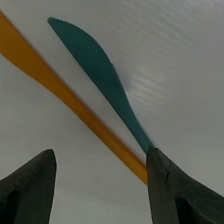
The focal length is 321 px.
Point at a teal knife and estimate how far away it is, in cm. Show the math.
Pixel: (99, 78)
Endpoints: (96, 86), (115, 72)
Size in the image = √((115 - 96)² + (86 - 72)²) = 24 px
Real size ≈ 1.3 cm
Depth = focal length × real size / size in the image = 321 × 1.3 / 24 = 17.4 cm
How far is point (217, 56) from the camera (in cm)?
17.0
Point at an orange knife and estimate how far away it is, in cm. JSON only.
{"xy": [26, 54], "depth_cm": 15.7}
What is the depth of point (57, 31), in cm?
15.3
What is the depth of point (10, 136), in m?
0.183
